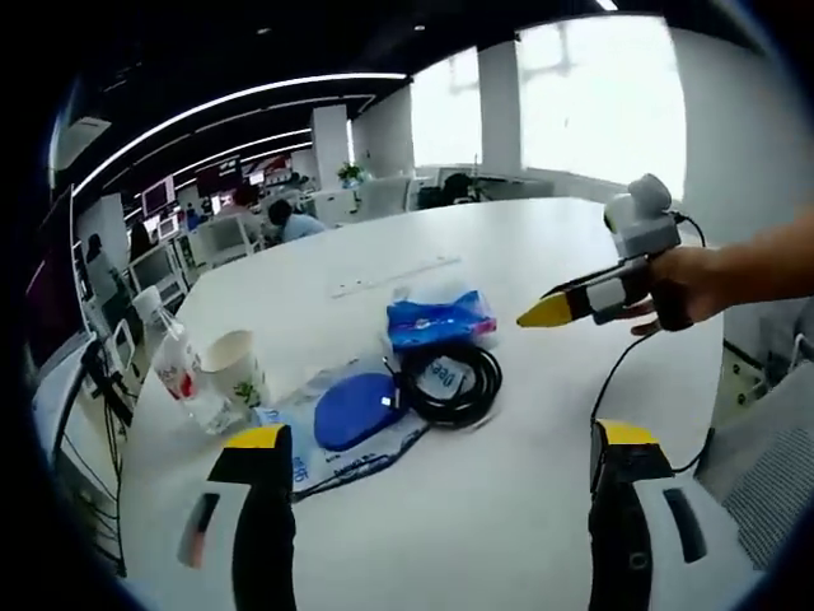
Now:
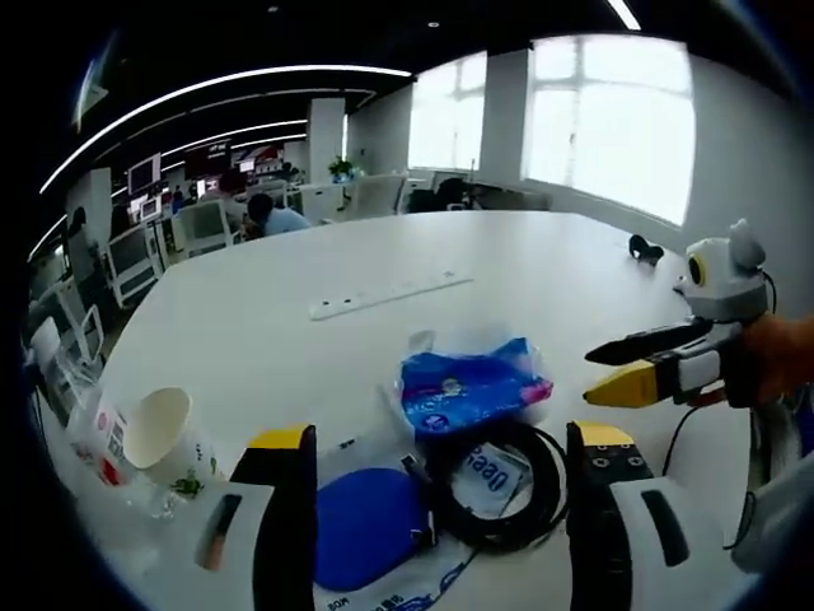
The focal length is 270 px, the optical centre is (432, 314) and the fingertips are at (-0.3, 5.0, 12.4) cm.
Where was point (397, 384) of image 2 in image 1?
[385, 322]
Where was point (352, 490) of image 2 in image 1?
[352, 386]
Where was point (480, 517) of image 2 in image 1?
[431, 396]
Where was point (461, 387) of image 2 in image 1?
[429, 323]
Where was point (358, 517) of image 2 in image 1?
[354, 400]
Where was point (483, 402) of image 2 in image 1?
[443, 331]
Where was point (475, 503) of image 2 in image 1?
[431, 391]
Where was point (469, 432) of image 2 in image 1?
[430, 345]
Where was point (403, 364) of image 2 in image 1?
[387, 307]
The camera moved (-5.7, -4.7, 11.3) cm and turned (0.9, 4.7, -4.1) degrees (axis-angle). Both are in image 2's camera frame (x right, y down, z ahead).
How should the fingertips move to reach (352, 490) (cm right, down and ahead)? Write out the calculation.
In image 1: (352, 386)
Lens distortion: too large to triangulate
Depth ≈ 15.1 cm
Right of the camera ≈ -5.5 cm
Down from the camera ≈ 12.1 cm
From the fingertips = (right, down, depth) - fingertips = (-5.5, 12.1, 15.1) - (-0.3, 5.0, 12.4) = (-5.2, 7.1, 2.7) cm
Between the fingers? no
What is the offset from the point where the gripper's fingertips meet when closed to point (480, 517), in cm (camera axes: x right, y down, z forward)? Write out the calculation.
In image 1: (431, 396)
Lens distortion: too large to triangulate
Depth ≈ 14.2 cm
Right of the camera ≈ 3.2 cm
Down from the camera ≈ 13.7 cm
From the fingertips = (right, down, depth) - fingertips = (3.2, 13.7, 14.2) - (-0.3, 5.0, 12.4) = (3.5, 8.7, 1.8) cm
Between the fingers? no
